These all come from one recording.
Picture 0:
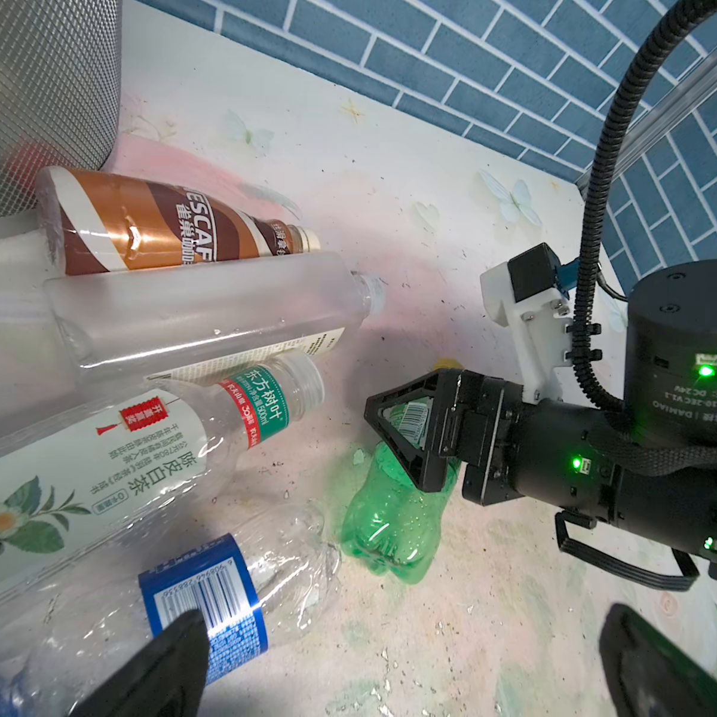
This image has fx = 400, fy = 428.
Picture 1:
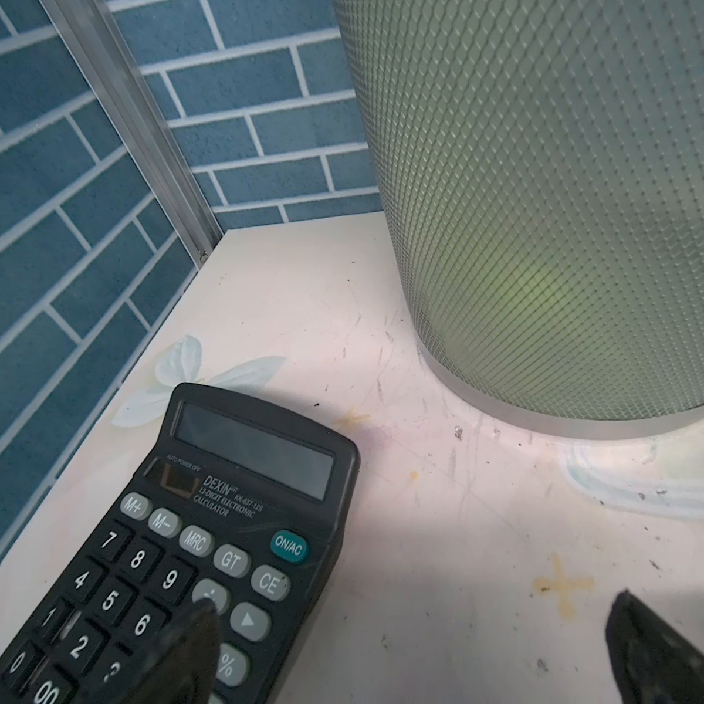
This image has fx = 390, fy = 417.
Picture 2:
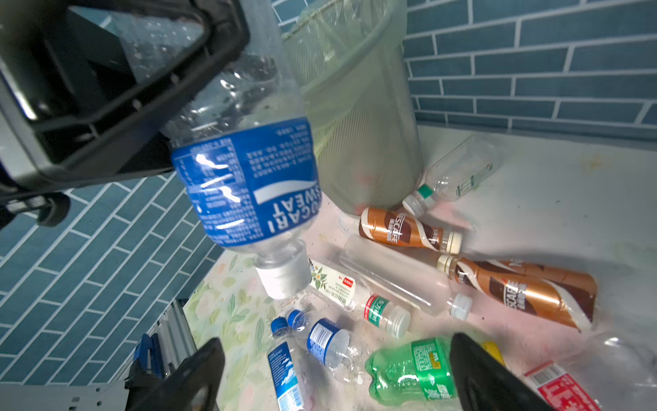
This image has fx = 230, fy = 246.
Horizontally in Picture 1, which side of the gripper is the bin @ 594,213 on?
right
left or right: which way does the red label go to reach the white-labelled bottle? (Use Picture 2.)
left
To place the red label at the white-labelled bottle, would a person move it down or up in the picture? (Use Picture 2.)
up
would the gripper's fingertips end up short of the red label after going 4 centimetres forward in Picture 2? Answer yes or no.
Yes.
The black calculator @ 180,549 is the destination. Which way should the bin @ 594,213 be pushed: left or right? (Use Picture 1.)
left
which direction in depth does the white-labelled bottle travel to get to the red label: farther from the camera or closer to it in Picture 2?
closer
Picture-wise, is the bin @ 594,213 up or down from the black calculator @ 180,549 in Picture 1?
up
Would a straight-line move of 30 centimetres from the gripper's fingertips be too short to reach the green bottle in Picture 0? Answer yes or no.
No.
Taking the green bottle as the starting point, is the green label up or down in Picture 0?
up
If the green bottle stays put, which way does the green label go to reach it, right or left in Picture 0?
right
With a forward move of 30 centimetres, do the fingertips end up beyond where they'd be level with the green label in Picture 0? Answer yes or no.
Yes.
